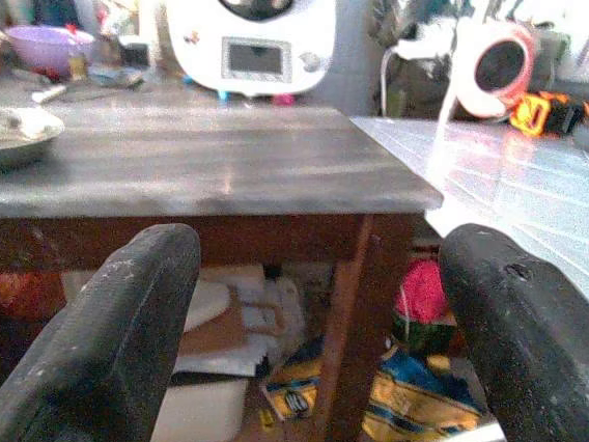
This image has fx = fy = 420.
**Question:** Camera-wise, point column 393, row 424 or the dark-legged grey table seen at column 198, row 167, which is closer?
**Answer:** dark-legged grey table seen at column 198, row 167

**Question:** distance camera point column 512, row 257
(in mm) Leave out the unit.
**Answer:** 79

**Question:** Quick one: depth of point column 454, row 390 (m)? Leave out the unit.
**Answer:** 0.824

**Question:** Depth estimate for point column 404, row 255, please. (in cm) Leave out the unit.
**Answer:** 47.5

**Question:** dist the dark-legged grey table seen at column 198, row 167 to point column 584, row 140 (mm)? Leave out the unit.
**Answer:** 621

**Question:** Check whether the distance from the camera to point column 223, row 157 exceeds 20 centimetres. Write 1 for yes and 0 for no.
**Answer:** 1

